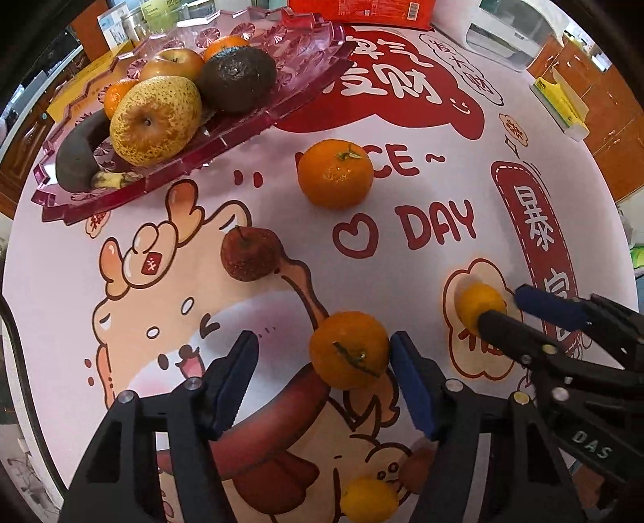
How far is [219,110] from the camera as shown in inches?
5.80

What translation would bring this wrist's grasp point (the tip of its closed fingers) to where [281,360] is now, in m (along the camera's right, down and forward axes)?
(-0.022, 0.015, 0.002)

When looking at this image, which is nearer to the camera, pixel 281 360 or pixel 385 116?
pixel 281 360

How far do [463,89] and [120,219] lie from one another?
40.6 cm

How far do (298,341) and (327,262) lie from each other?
0.049 metres

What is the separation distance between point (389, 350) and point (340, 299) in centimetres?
4.3

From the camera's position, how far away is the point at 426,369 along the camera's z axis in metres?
0.083

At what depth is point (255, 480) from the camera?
11.2 cm

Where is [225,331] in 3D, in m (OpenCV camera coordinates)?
(-0.056, 0.034, 0.134)

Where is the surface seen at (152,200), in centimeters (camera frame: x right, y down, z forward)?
(-12.7, -5.5, 15.1)

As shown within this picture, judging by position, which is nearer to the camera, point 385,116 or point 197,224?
point 197,224

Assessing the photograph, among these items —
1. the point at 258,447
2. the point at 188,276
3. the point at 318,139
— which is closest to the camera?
the point at 258,447

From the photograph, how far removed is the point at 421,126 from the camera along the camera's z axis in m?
0.184

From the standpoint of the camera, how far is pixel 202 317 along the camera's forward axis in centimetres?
13.5

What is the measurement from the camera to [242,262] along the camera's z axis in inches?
4.76

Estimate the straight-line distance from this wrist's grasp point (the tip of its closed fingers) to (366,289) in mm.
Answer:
40

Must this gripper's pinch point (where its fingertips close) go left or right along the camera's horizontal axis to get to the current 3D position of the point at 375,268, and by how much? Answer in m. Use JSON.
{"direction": "right", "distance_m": 0.034}

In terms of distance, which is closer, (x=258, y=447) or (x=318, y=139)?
(x=258, y=447)

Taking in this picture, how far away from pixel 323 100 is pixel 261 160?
0.290 ft

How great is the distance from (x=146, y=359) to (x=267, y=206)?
131 mm

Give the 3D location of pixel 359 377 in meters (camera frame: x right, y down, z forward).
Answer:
(0.018, 0.048, 0.106)

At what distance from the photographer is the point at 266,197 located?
0.511ft

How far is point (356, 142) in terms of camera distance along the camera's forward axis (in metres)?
0.172

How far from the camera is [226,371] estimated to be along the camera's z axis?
0.081m

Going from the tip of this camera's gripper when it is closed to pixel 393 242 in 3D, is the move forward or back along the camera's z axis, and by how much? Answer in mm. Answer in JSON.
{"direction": "forward", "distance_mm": 23}

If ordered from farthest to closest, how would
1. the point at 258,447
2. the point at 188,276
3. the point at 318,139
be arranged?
the point at 318,139 → the point at 188,276 → the point at 258,447

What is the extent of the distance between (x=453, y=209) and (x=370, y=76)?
173 mm
